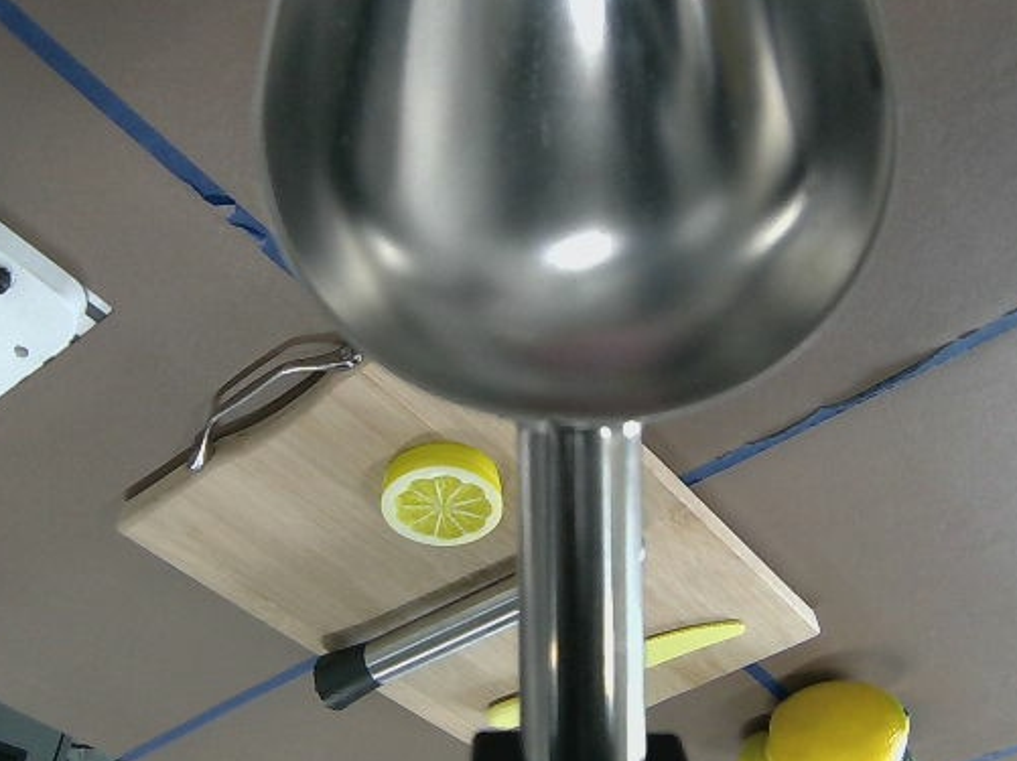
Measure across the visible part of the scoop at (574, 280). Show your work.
Physical size ≈ 6.8 cm
Opposite edges: (305, 280), (849, 280)
Size in pixels = 849 - 305 = 544 px
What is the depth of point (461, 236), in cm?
9.7
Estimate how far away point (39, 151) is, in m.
0.375
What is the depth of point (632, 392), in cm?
10.4
